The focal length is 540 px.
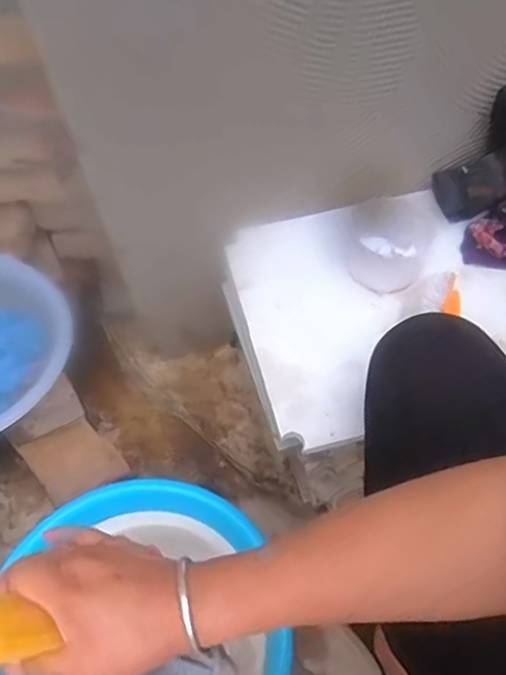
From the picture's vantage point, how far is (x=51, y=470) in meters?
0.76

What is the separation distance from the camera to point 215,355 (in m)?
0.94

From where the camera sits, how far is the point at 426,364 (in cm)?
50.2

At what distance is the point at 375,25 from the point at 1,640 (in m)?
0.68

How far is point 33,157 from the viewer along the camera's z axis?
0.74m

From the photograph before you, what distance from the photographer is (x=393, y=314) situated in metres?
0.68

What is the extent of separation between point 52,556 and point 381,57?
2.055 feet

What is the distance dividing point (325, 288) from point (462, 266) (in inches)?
7.55

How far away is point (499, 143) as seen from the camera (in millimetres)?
740

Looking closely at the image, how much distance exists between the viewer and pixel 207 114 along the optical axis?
67.7cm

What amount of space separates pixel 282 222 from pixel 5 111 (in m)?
0.38

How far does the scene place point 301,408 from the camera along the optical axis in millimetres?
626

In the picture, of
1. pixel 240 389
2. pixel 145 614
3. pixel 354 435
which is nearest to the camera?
pixel 145 614

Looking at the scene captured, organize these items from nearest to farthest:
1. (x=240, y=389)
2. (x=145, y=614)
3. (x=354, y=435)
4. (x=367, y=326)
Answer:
(x=145, y=614), (x=354, y=435), (x=367, y=326), (x=240, y=389)

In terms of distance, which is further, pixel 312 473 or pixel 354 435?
pixel 312 473

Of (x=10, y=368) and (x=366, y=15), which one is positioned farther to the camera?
(x=10, y=368)

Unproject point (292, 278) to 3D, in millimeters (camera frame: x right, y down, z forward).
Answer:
(54, -80, 719)

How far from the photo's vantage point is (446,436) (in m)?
0.49

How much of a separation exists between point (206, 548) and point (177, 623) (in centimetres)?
40.0

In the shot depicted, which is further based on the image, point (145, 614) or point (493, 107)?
point (493, 107)

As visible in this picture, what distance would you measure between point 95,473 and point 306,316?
0.38m

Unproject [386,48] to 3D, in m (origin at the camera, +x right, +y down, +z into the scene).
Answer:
(0.159, -0.342, 0.636)

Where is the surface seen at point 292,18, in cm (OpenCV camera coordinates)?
(4.3, -35.1, 59.0)
